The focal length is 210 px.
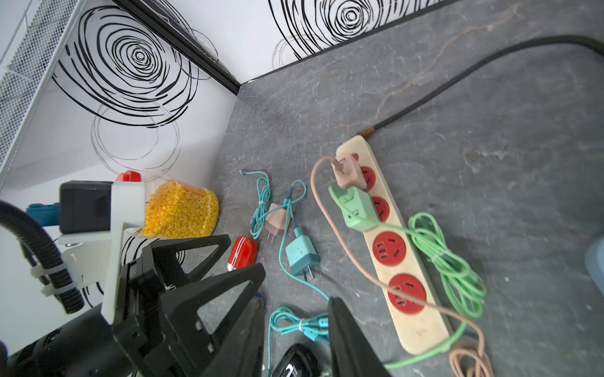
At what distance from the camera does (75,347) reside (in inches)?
5.59

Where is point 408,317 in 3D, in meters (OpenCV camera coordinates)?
(0.116, 0.124, 0.216)

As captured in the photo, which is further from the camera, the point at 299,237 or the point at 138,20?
the point at 138,20

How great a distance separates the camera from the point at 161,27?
0.556 m

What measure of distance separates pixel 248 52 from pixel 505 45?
0.543 m

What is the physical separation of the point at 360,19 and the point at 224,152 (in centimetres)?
44.6

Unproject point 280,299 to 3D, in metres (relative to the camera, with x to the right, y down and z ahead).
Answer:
(-0.024, 0.176, 0.355)

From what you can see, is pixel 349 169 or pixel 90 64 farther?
pixel 90 64

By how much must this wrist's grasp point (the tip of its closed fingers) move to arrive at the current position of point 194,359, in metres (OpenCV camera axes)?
(-0.069, 0.059, 0.049)

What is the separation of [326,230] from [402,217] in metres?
0.114

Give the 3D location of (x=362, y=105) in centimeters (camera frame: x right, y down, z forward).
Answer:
(11.5, -13.1, 36.1)

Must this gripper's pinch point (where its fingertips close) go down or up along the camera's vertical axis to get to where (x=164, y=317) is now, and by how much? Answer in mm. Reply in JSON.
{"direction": "down", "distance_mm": 30}

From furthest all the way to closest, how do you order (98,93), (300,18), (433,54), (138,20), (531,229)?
(138,20) → (98,93) → (300,18) → (433,54) → (531,229)

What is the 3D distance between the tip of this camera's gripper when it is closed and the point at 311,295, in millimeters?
251

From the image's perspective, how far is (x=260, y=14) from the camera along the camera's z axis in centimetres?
48.1

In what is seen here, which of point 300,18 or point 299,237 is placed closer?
point 299,237

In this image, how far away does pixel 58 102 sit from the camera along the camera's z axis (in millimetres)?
448

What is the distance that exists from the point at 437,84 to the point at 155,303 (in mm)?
400

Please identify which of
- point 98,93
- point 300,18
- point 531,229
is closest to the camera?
point 531,229

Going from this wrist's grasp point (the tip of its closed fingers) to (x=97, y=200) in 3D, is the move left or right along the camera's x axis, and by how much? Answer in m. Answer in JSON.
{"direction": "left", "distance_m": 0.136}

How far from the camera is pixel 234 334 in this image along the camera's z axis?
0.071m

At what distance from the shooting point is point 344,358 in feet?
0.221

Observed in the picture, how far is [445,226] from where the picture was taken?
0.241 metres

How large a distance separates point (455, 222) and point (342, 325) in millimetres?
230

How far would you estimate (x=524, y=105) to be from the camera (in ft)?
0.748

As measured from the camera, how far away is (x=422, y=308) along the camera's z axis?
0.209 metres

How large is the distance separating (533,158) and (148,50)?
2.545 feet
